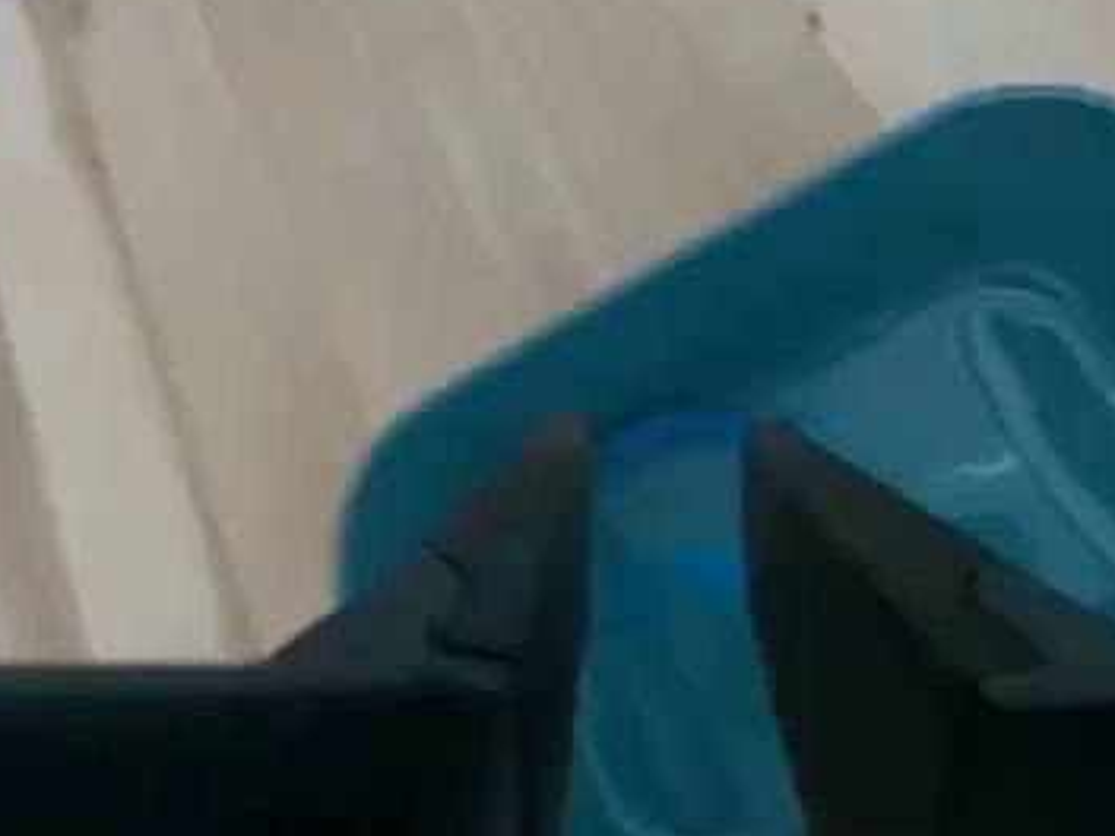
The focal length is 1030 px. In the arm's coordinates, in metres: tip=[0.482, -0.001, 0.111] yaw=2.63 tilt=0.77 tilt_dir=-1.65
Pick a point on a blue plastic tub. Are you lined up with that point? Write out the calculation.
Blue plastic tub: pixel (948, 308)
Spot straight below the gripper: (843, 532)
Offset right in the image ~ 0.025 m
Offset up in the image ~ 0.043 m
Image right, in the arm's axes = (cos(yaw), sin(yaw)) = (cos(2.63), sin(2.63)) = (-0.872, 0.490)
Image up, in the arm's axes = (-sin(yaw), cos(yaw)) = (-0.490, -0.872)
Move = offset right * image right + offset up * image up = 0.025 * (-0.872, 0.490) + 0.043 * (-0.490, -0.872) = (-0.043, -0.025) m
Goal = tip + move = (0.482, -0.001) + (-0.043, -0.025) = (0.439, -0.026) m
Length of the move = sqrt((-0.043)**2 + (-0.025)**2) = 0.050 m
Lined up (within 0.02 m)? 0.050 >= 0.02, so no
